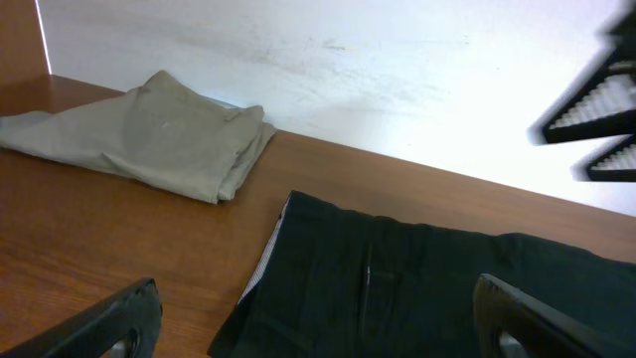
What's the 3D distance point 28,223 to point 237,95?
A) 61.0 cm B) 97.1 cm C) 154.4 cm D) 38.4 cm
D)

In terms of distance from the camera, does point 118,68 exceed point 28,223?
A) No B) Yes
B)

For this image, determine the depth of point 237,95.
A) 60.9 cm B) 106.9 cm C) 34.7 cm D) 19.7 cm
A)

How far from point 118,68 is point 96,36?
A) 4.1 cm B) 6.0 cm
B)

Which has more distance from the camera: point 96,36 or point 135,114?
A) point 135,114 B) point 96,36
B)

